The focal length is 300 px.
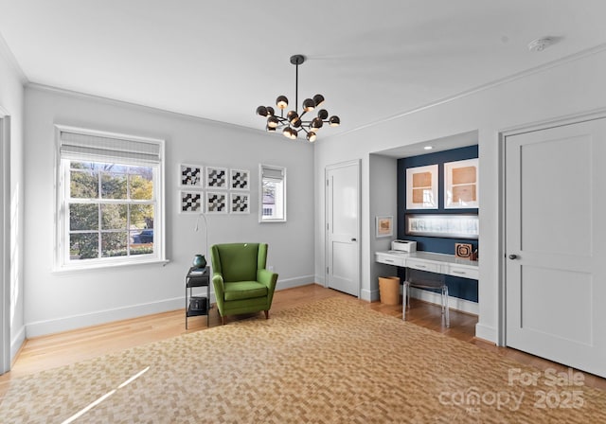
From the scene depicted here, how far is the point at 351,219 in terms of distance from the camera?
16.3ft

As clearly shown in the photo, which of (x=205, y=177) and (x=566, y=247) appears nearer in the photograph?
(x=566, y=247)

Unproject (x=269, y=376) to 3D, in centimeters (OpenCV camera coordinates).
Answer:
(-28, 136, 249)

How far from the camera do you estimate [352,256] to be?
16.2 feet

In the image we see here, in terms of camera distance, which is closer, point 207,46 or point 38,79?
point 207,46

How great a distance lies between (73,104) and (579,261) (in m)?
5.44

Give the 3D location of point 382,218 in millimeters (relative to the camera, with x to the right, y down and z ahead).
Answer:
(1274, 99, 4836)

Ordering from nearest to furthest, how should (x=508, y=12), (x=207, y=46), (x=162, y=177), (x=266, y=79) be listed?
(x=508, y=12)
(x=207, y=46)
(x=266, y=79)
(x=162, y=177)

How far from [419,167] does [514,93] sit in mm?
1850

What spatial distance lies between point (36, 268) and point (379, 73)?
424 centimetres

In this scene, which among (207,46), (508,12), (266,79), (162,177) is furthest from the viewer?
(162,177)

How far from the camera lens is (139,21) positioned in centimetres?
219

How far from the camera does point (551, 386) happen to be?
2.38m

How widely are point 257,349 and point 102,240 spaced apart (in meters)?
2.44

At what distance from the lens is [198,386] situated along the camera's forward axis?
2.35m

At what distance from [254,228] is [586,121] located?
4.17m

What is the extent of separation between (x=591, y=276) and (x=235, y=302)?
11.5 feet

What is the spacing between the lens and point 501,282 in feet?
10.2

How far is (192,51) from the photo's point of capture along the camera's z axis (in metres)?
2.61

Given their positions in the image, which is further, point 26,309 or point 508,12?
point 26,309

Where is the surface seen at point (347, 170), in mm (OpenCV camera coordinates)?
(753, -690, 5027)

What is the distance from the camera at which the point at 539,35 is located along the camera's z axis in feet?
7.69

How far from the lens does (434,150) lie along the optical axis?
14.5ft
